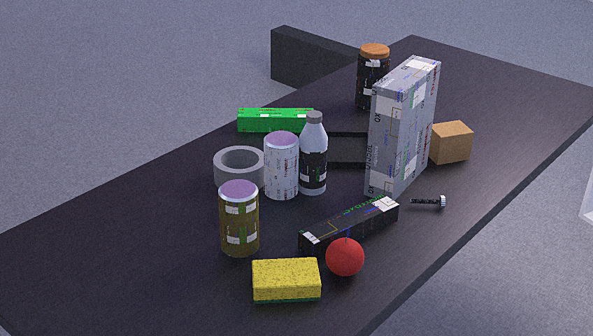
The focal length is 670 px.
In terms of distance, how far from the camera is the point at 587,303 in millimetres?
2109

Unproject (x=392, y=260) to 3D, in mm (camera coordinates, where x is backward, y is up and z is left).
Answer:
(-1142, -156, -163)

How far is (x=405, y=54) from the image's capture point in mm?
1914

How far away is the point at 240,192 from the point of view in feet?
3.581

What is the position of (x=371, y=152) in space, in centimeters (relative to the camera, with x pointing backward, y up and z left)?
(-125.0, 2.9, -14.0)

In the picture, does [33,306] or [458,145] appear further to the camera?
[458,145]

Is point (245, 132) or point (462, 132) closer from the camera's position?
point (462, 132)

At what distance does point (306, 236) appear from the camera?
113.1 cm

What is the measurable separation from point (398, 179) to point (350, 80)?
551 millimetres

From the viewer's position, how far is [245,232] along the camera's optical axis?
1.109 m

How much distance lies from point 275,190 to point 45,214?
427 millimetres

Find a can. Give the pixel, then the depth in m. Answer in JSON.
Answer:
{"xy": [281, 165], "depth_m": 1.237}

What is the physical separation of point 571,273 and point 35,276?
5.789 feet

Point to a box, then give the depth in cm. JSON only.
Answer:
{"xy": [450, 142], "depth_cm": 138.4}

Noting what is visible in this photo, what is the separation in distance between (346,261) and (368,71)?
61.6 cm

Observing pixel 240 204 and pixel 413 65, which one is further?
pixel 413 65

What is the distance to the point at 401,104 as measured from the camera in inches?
46.00

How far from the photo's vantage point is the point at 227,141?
1.478m

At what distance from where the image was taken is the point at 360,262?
1081 millimetres
